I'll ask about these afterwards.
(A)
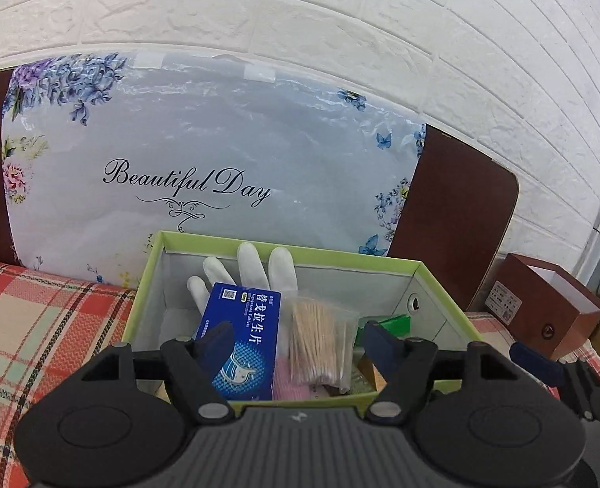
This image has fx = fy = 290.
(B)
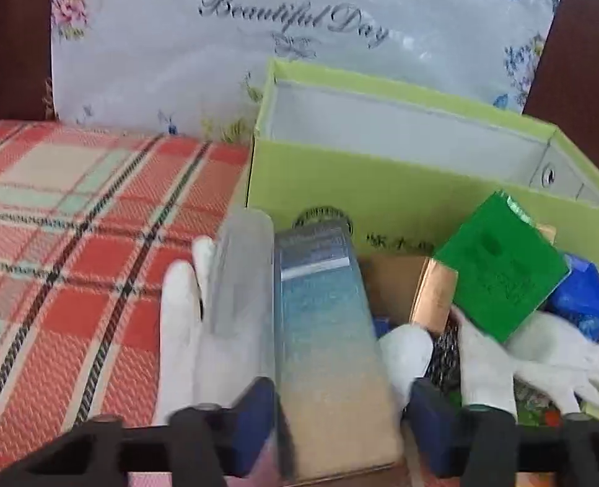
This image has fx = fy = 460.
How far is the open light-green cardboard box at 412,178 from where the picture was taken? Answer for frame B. The photo places the open light-green cardboard box at 412,178 at a depth of 25.6 centimetres.
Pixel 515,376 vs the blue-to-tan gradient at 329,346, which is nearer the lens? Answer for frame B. Out of pixel 515,376 and the blue-to-tan gradient at 329,346, closest to the camera is the blue-to-tan gradient at 329,346.
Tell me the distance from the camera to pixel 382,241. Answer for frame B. Pixel 382,241 has a depth from the camera of 28.6 centimetres.
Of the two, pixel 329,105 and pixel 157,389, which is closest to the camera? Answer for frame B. For pixel 329,105 versus pixel 157,389, closer to the camera is pixel 157,389.
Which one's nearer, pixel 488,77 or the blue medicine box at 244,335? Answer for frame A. The nearer to the camera, of pixel 488,77 and the blue medicine box at 244,335, is the blue medicine box at 244,335.
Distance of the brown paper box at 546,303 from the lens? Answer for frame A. From the lens, the brown paper box at 546,303 is about 32.3 centimetres away.
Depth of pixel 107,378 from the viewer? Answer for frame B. The photo places pixel 107,378 at a depth of 21.0 centimetres.
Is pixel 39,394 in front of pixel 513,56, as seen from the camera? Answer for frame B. yes
